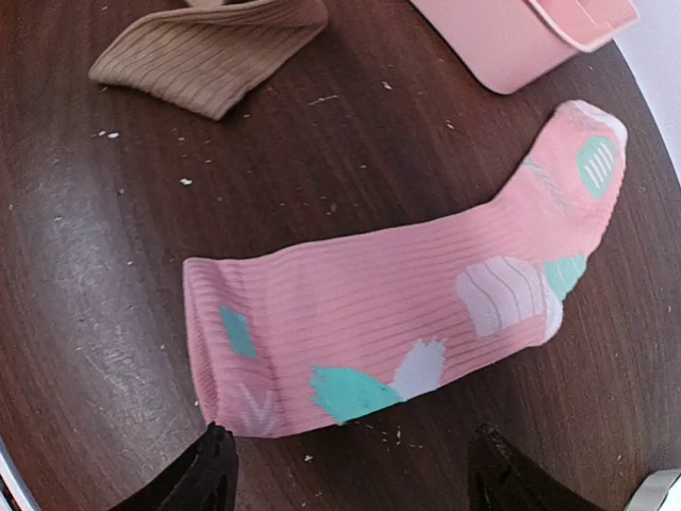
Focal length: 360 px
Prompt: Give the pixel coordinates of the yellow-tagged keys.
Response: I don't see any yellow-tagged keys in this image.

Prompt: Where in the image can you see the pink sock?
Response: (404, 309)

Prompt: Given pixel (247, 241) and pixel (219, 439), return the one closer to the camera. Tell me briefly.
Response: Closer: pixel (219, 439)

